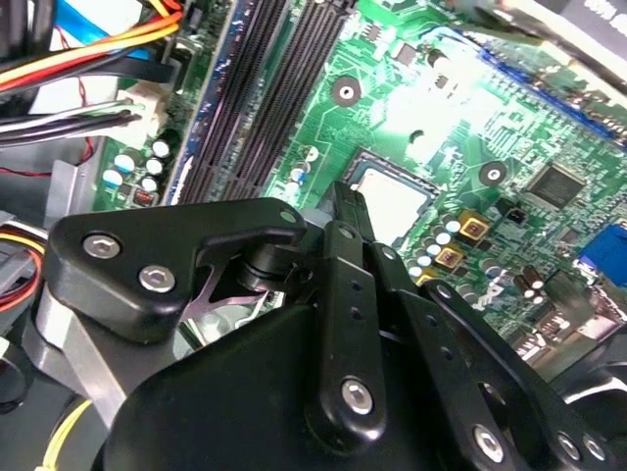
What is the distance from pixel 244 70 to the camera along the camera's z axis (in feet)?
0.47

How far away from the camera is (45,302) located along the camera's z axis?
7.3 cm

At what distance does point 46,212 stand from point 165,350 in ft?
0.52

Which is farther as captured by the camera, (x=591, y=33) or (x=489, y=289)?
(x=489, y=289)

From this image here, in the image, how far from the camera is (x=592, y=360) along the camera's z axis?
15.8 cm

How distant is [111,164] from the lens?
17.0 centimetres

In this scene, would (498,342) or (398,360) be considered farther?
(498,342)

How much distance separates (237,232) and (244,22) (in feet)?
0.27

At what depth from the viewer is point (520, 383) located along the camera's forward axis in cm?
9.5

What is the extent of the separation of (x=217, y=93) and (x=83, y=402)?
5.67 inches

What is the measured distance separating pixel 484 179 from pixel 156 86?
0.14 meters

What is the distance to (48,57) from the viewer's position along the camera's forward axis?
0.333 ft

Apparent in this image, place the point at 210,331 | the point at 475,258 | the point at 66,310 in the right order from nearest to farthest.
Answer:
the point at 66,310, the point at 475,258, the point at 210,331

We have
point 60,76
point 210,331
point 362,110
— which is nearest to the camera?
point 60,76

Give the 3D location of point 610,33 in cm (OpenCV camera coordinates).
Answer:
(6.1, -4.1, 7.9)

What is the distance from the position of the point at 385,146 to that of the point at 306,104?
0.126ft

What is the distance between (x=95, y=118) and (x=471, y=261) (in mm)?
176

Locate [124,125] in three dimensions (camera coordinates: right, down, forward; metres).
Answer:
(-0.065, -0.037, 0.133)

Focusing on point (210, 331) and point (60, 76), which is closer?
point (60, 76)

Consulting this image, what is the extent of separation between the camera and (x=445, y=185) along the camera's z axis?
175 millimetres

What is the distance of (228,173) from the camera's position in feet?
0.56

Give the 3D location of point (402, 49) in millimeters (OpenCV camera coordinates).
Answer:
(33, -69, 144)

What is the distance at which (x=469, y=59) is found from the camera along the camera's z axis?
147 millimetres
